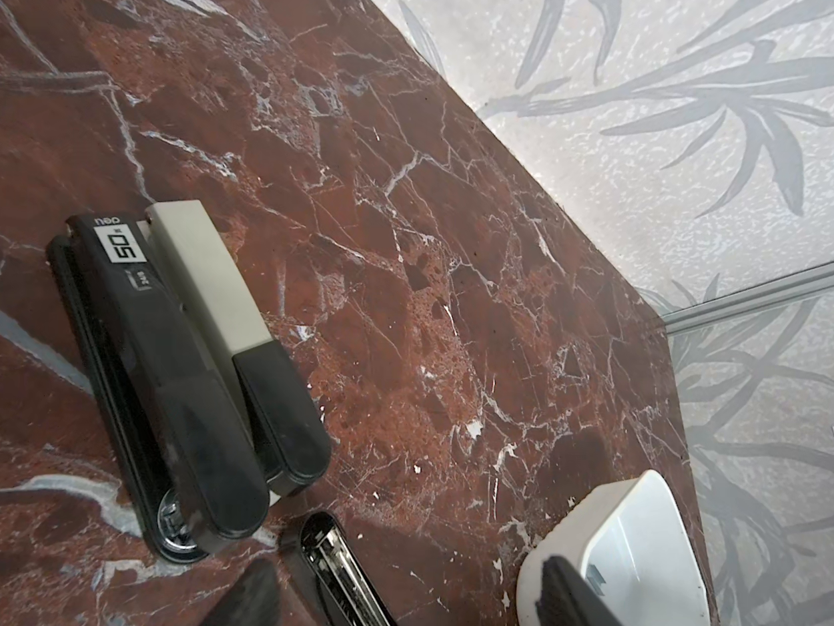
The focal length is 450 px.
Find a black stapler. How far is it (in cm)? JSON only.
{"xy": [222, 443], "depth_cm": 18.0}
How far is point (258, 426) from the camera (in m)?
0.20
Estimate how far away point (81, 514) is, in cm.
18.9
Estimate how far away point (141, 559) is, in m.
0.20
